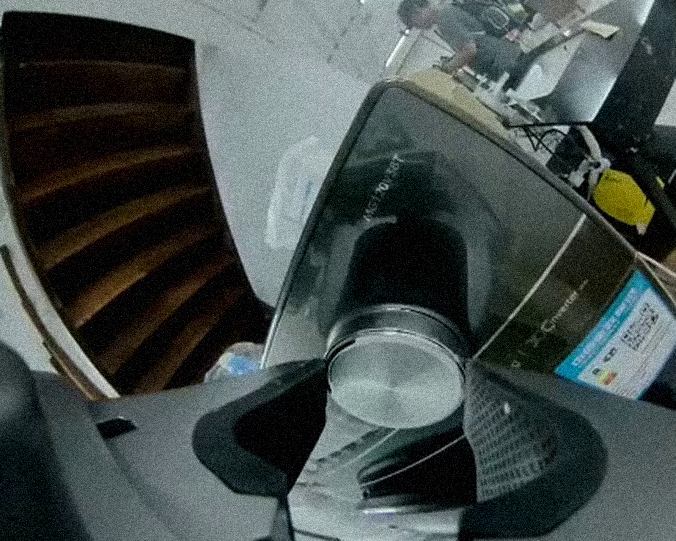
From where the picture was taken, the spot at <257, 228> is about 177.9 cm away.
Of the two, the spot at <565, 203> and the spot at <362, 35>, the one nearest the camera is the spot at <565, 203>.
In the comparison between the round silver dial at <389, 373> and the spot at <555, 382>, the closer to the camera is the spot at <555, 382>.
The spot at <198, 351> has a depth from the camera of 158.8 cm.
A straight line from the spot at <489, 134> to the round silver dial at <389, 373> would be 9.6 cm long.
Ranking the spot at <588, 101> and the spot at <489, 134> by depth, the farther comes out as the spot at <588, 101>.
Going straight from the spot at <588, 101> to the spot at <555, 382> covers 61.3 cm.
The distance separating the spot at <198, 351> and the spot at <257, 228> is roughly 96.4 cm.
